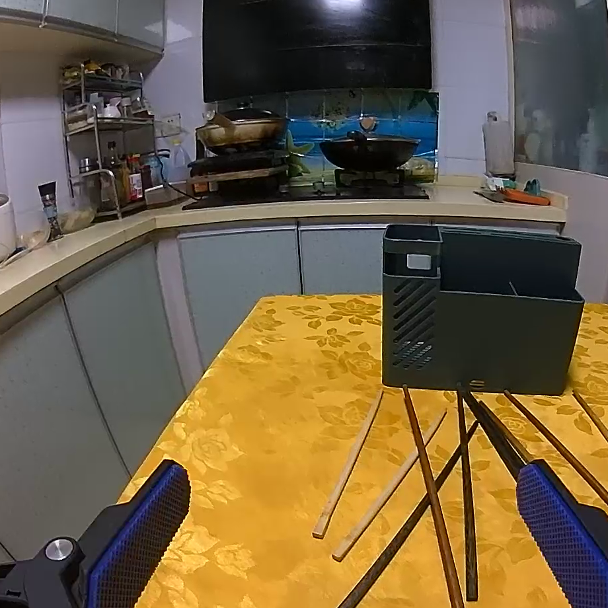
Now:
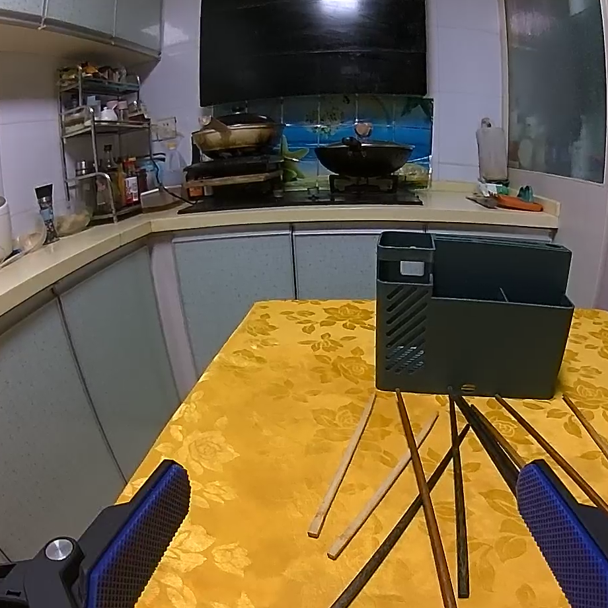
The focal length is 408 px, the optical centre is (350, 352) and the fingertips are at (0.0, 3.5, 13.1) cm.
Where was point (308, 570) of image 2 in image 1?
[315, 572]
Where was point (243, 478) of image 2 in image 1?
[248, 477]
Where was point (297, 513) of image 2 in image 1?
[303, 513]
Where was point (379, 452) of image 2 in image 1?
[387, 450]
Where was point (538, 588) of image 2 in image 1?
[549, 591]
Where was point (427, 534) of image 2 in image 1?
[435, 534]
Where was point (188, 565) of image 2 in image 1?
[190, 566]
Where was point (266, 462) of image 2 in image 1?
[272, 461]
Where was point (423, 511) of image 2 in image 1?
[431, 511]
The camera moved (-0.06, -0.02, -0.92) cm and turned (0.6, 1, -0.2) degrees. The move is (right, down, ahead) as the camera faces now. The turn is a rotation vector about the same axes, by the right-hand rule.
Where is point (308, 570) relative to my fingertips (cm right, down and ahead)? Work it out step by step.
In image 1: (315, 572)
Lens distortion: too large to triangulate
Estimated depth ≈ 25.2 cm
Right of the camera ≈ -2.8 cm
Down from the camera ≈ 15.0 cm
From the fingertips = (right, down, depth) − fingertips = (-2.8, 15.0, 25.2) − (0.0, 3.5, 13.1) = (-2.8, 11.5, 12.1) cm
Between the fingers? no
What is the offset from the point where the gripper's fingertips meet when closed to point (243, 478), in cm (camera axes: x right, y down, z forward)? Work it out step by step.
In image 1: (248, 477)
Lens distortion: small
Corrected for the turn = (248, 477) rotated by (-0.6, -1, 0.2) degrees = (240, 482)
Disparity in y = 482 − 478 = 4 px, too small to triangulate
Estimated depth ≈ 33.3 cm
Right of the camera ≈ -9.2 cm
Down from the camera ≈ 10.9 cm
From the fingertips = (right, down, depth) − fingertips = (-9.2, 10.9, 33.3) − (0.0, 3.5, 13.1) = (-9.2, 7.4, 20.2) cm
Between the fingers? no
